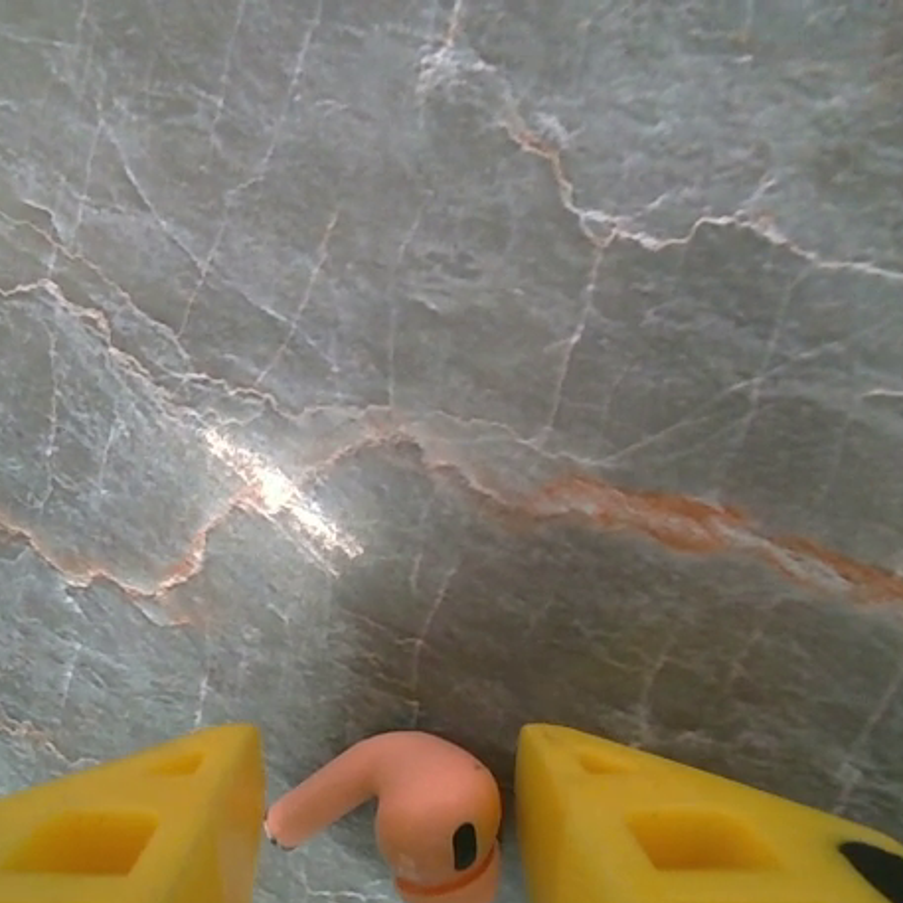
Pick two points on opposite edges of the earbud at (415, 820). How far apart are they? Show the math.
True size ~ 2.4 cm
Opposite edges: (321, 770), (499, 864)
Size in the image = sqrt((499 - 321)**2 + (864 - 770)**2) = 201 px
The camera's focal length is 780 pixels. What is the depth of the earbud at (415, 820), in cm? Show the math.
Depth = focal length * true size / size in the image = 780 * 2.4 / 201 = 9.3 cm
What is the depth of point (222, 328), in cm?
10.0
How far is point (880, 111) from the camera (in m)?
0.07
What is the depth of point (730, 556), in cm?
8.2
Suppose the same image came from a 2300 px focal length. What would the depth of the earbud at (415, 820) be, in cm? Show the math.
Depth = focal length * true size / size in the image = 2300 * 2.4 / 201 = 27.5 cm
